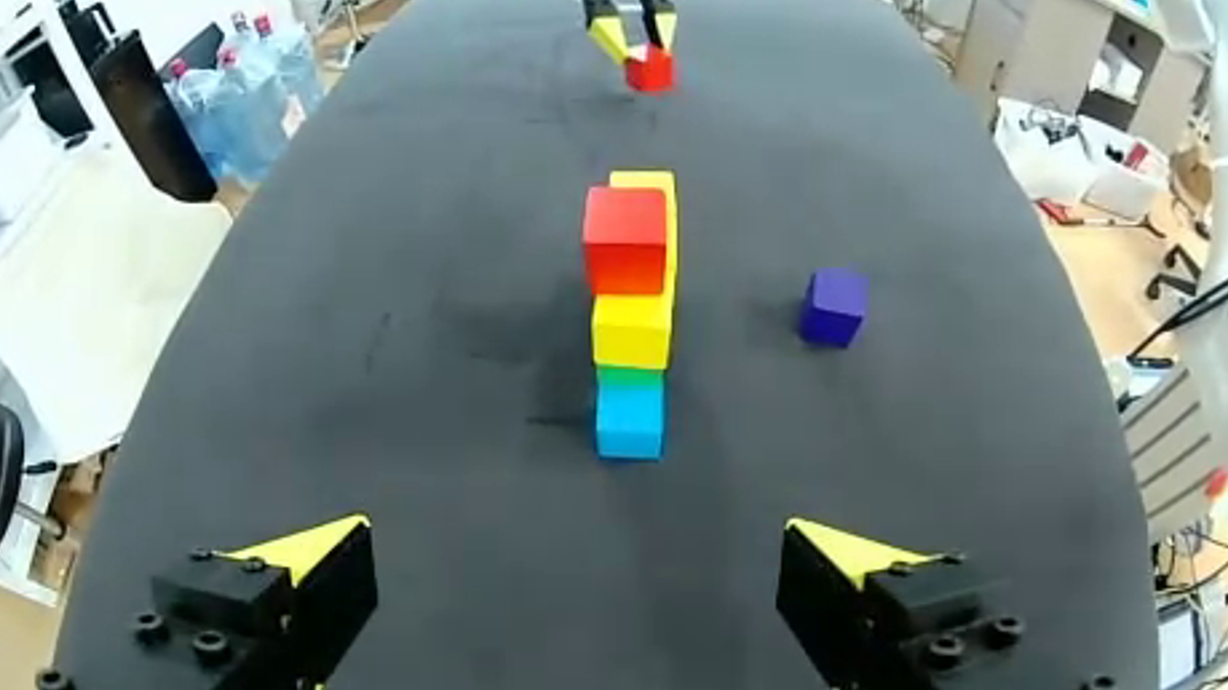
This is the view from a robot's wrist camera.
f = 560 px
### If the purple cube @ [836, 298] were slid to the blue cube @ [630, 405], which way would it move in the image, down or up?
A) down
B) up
A)

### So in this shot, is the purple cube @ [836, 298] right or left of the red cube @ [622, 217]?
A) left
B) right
B)

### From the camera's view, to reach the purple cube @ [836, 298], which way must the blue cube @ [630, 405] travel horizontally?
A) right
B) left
A)

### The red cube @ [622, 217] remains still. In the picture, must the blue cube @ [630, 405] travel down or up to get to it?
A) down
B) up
B)

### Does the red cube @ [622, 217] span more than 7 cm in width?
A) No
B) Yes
A)

